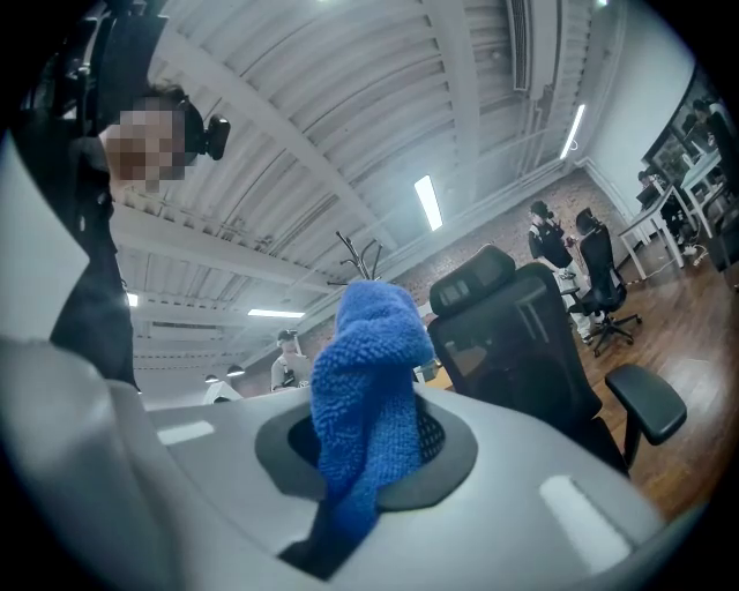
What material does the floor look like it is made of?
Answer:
Brown wood
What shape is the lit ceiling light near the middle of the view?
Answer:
It is a long, narrow rectangle.
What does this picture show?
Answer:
A fisheye view of an office with a blue cloth upright in front of the camera, black office chairs, several people and a white beamed ceiling.
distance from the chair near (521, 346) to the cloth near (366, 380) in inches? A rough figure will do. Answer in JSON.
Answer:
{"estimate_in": 25}
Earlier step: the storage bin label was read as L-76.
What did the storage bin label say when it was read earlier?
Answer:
The storage bin label said L-76.
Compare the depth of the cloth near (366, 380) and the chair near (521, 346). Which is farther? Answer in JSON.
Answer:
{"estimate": "chair"}
